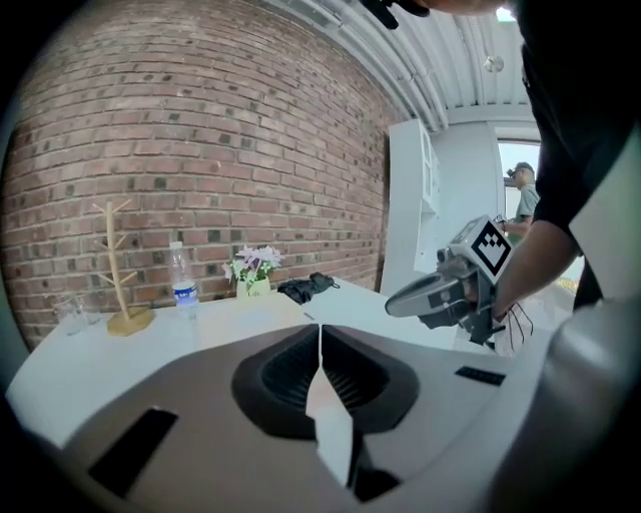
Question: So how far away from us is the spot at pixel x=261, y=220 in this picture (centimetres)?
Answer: 56.5cm

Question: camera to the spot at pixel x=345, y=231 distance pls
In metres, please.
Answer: 0.894m

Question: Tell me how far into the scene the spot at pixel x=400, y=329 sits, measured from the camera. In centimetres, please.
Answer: 38.7cm

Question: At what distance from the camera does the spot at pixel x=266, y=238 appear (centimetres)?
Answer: 59.1cm

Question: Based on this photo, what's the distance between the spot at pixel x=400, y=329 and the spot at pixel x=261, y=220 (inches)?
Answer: 24.0in

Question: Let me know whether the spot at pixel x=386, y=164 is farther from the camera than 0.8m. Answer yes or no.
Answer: yes

